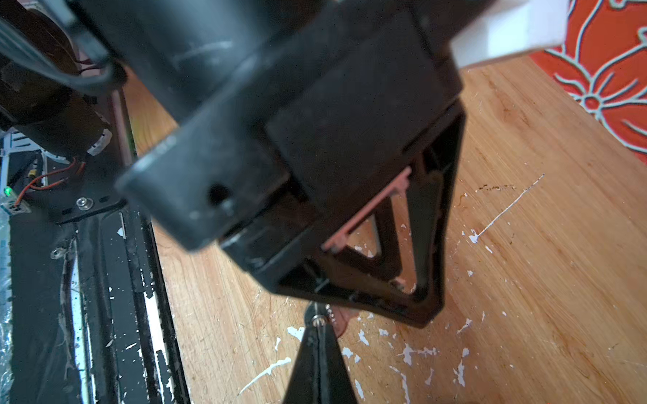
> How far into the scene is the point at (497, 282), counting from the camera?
294 millimetres
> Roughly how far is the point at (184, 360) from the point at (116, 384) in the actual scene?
56 millimetres
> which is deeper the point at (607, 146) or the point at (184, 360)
the point at (607, 146)
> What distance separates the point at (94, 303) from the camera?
233 millimetres
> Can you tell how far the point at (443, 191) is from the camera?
77 millimetres
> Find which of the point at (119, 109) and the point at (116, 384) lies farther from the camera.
the point at (119, 109)
